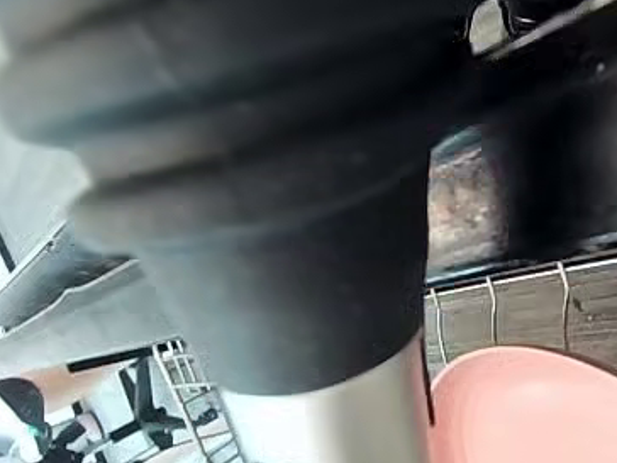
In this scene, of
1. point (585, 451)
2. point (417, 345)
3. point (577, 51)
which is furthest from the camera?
point (585, 451)

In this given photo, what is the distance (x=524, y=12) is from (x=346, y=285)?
45mm

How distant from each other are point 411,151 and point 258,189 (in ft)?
0.063

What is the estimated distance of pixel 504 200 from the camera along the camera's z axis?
0.077 meters

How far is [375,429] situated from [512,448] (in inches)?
9.65

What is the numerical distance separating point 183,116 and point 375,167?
22mm

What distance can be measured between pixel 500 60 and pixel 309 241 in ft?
0.115

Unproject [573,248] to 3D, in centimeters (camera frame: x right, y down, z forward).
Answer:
(4.0, 0.3, 7.3)

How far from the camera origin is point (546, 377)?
0.841 ft

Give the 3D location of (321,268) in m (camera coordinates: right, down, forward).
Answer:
(0.002, 0.005, 0.068)

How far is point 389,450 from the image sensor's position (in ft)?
0.282

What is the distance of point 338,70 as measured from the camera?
56 millimetres

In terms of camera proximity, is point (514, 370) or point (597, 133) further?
point (514, 370)

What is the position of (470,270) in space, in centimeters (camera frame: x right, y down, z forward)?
(2.9, 0.7, 8.8)

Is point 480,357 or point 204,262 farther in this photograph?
point 480,357

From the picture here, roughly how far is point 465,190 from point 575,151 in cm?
1.9

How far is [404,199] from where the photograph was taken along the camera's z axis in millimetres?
68

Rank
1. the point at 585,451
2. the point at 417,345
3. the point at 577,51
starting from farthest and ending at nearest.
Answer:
the point at 585,451 → the point at 417,345 → the point at 577,51

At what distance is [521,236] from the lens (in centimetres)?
7.8

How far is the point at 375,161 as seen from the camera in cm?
6.2

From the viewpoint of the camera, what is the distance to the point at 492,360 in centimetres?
27.8

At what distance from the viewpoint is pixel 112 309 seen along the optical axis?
223mm

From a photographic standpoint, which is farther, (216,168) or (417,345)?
(417,345)
